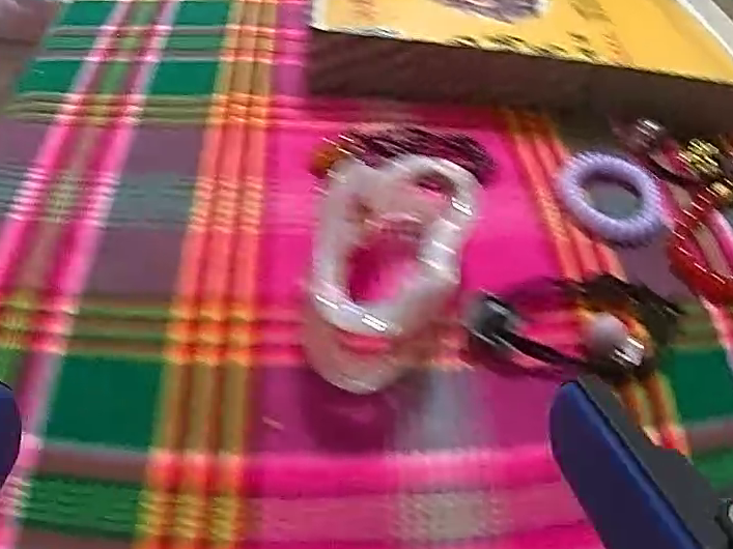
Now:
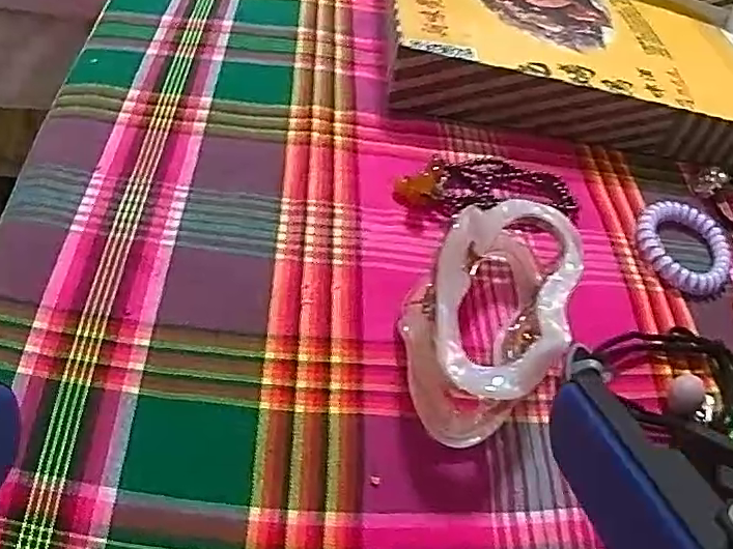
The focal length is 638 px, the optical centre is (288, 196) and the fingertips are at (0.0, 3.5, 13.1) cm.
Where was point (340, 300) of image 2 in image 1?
[251, 264]
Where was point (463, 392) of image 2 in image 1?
[345, 333]
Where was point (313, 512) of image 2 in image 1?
[213, 454]
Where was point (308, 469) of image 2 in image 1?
[211, 416]
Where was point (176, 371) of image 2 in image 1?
[98, 333]
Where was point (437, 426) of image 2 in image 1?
[333, 372]
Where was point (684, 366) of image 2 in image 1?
[604, 309]
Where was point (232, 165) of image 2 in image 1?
[159, 152]
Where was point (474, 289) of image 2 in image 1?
[379, 245]
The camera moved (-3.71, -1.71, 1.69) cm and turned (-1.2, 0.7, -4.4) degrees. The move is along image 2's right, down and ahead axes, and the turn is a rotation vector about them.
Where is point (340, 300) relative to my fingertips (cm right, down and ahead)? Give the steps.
Match in image 1: (251, 264)
Lens distortion: small
With the camera's turn undone = (251, 264) rotated by (1.2, -0.7, 4.4) degrees = (239, 247)
Shift in x = 239 - 340 = -101 px
Pixels from centre = 239 - 288 = -49 px
Depth = (focal length * move right - pixels from centre * move ahead) / shift = (638 * (-3.71) - (-49) * 1.69) / (-101) = (-2366.98 - (-82.81)) / (-101) = -2284.17 / (-101) = 22.6 cm
Right of the camera = (x - centre x) * depth / focal length = (340 - 288) * 22.6 / 638 = 1.8 cm
Down from the camera = (y - centre y) * depth / focal length = (300 - 196) * 22.6 / 638 = 3.7 cm
From the fingertips = (right, down, depth) - fingertips = (1.8, 3.7, 22.6) - (0.0, 3.5, 13.1) = (1.8, 0.2, 9.5) cm
Between the fingers? no
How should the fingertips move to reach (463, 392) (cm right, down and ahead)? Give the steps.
Match in image 1: (345, 333)
Lens distortion: too large to triangulate
Depth by eye ≈ 15.9 cm
Right of the camera ≈ 4.6 cm
Down from the camera ≈ 5.2 cm
From the fingertips = (right, down, depth) - fingertips = (4.6, 5.2, 15.9) - (0.0, 3.5, 13.1) = (4.6, 1.7, 2.8) cm
Between the fingers? no
